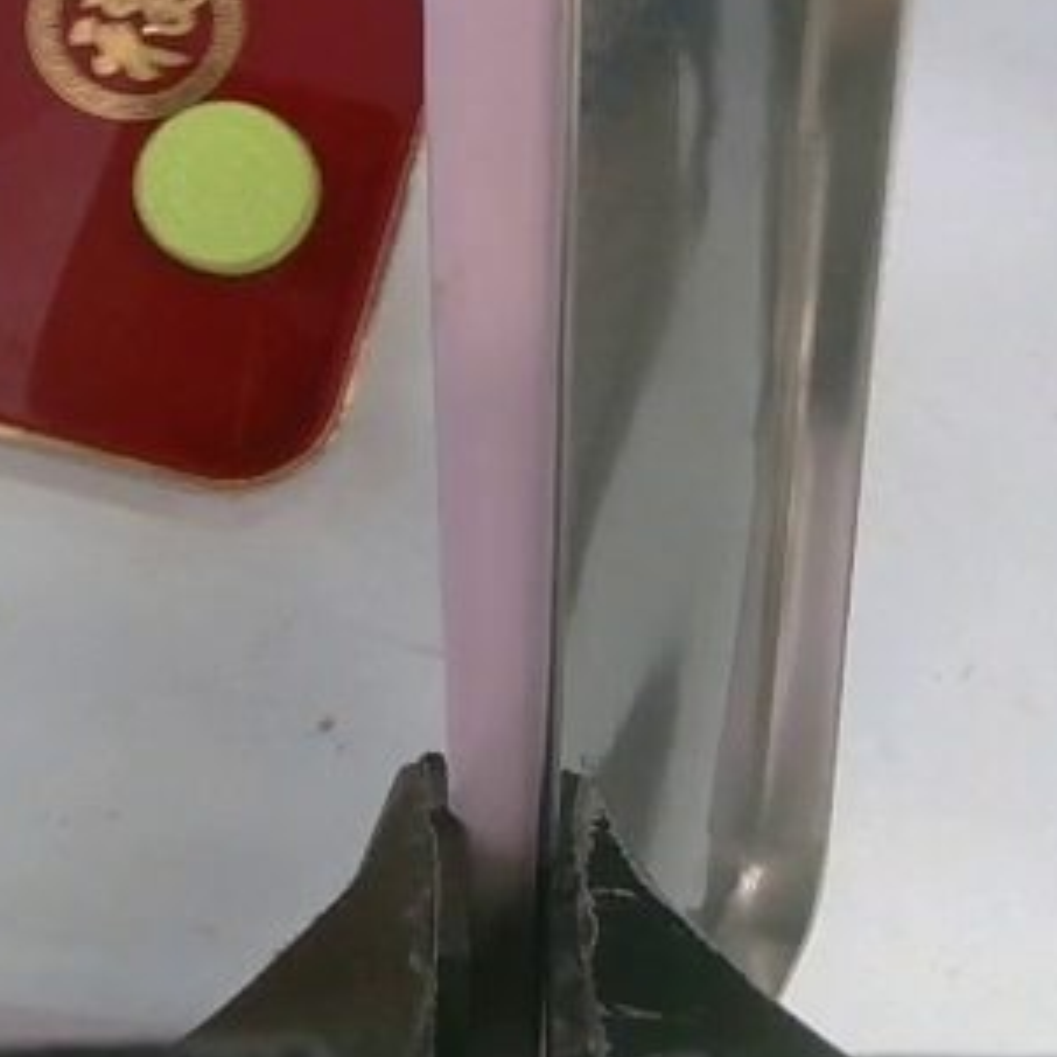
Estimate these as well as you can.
Can you confirm whether the round green cookie is narrower than 2.9 cm? (yes/no)
no
Compared with the red tray located at (36, 320), is the round green cookie on the right or the left in the picture?
right
